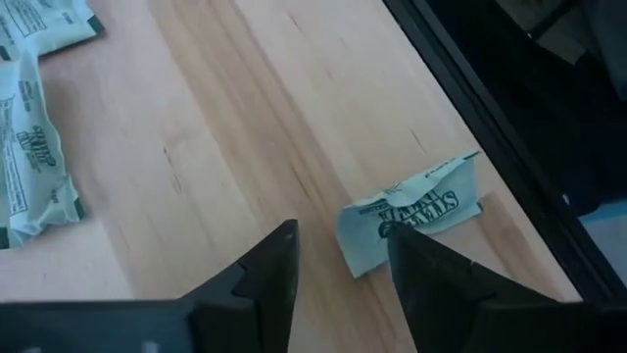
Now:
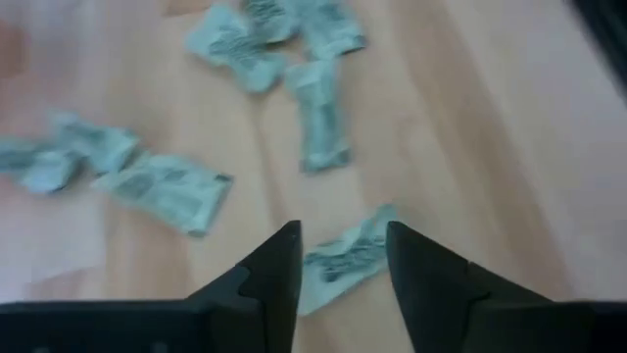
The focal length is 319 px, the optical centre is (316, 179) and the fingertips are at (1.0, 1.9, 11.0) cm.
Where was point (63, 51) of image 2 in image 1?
out of view
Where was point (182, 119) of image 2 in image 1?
out of view
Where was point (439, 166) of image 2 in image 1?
[228, 189]
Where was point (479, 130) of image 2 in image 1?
[280, 136]
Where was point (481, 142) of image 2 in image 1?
[281, 147]
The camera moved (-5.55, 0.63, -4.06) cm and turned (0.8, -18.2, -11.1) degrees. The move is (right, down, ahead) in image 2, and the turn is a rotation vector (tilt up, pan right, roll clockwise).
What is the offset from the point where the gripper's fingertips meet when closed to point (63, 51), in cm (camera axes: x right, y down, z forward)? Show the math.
Match in image 1: out of view, so can't triangulate
Depth ≈ 19.4 cm
Right of the camera ≈ -15.6 cm
Down from the camera ≈ -7.9 cm
Offset = (right, down, depth) - fingertips = (-15.6, -7.9, 19.4) - (1.0, 1.9, 11.0) = (-16.6, -9.8, 8.4) cm
Between the fingers? no
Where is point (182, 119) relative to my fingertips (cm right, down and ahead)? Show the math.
Match in image 1: out of view, so can't triangulate
Depth ≈ 17.4 cm
Right of the camera = (x - centre x) * depth / focal length = (182 - 316) * 17.4 / 319 = -7.3 cm
Down from the camera = (y - centre y) * depth / focal length = (119 - 179) * 17.4 / 319 = -3.3 cm
Offset = (right, down, depth) - fingertips = (-7.3, -3.3, 17.4) - (1.0, 1.9, 11.0) = (-8.3, -5.2, 6.4) cm
Between the fingers? no
